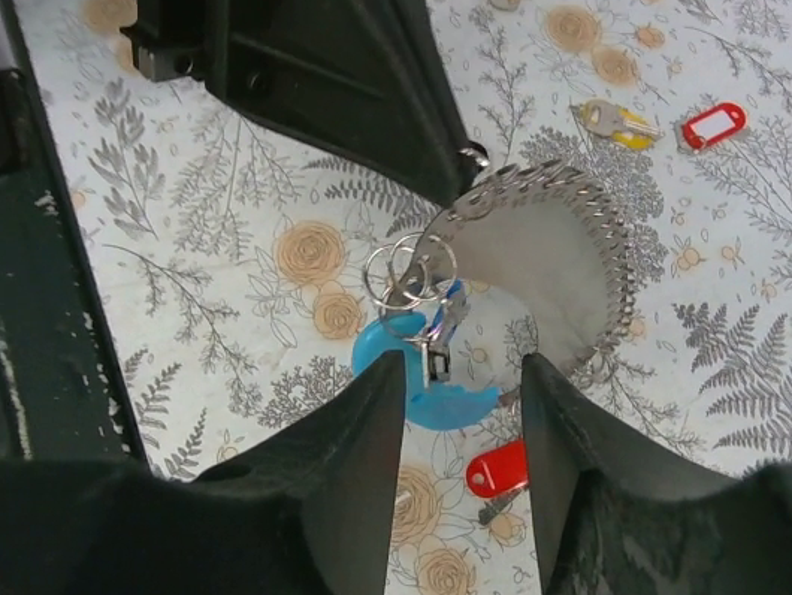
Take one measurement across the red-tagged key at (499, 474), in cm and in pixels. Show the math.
Actual span ≈ 2.1 cm
Edge pixels: (491, 452), (506, 491)
Span in pixels = √((506 - 491)² + (491 - 452)²) = 42 px
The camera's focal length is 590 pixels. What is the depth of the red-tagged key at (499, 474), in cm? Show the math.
Distance = focal length · actual span / span in pixels = 590 · 2.1 / 42 = 29.5 cm
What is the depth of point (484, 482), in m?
0.302
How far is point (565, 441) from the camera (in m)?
0.088
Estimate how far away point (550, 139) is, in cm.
37.3
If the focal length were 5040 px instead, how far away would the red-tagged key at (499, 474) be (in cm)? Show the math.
Distance = focal length · actual span / span in pixels = 5040 · 2.1 / 42 = 252.0 cm
